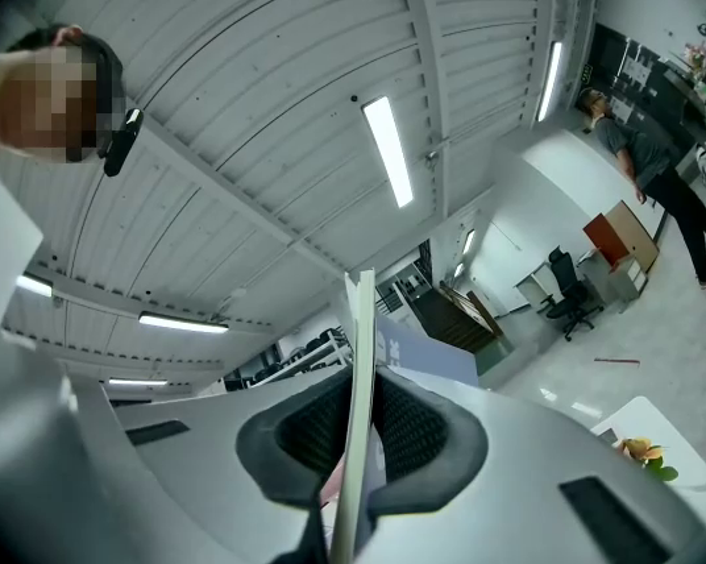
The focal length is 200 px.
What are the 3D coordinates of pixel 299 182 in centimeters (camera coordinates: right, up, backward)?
(-52.5, 94.5, -175.3)

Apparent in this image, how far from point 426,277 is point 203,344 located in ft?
18.68

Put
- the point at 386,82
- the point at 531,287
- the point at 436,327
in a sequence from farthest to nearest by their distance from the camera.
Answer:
the point at 436,327 → the point at 531,287 → the point at 386,82

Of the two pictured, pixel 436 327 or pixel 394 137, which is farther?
pixel 436 327

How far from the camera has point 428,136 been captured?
182.5 cm

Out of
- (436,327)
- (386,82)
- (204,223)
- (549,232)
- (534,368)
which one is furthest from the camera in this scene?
(436,327)

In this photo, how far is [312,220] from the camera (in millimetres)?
2237

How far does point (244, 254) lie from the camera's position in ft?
7.16

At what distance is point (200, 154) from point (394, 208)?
92.30 inches

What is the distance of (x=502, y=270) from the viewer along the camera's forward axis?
4.09m

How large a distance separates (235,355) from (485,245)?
659.6 centimetres

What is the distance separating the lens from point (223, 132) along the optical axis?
1090mm

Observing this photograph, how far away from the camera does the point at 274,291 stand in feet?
10.00

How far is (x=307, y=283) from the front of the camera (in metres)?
3.31

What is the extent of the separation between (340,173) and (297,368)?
3101mm

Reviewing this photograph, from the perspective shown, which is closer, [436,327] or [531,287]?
[531,287]

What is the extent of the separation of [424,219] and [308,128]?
8.273 ft

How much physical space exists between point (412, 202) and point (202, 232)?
269.2 centimetres

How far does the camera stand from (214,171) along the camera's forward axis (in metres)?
1.26

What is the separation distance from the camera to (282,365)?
340.8 cm

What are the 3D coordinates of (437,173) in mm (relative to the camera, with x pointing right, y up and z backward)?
(1117, 1443, -2270)

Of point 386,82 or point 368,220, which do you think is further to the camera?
point 368,220

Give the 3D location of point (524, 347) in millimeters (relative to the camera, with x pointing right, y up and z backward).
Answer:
(2738, -1113, -2490)
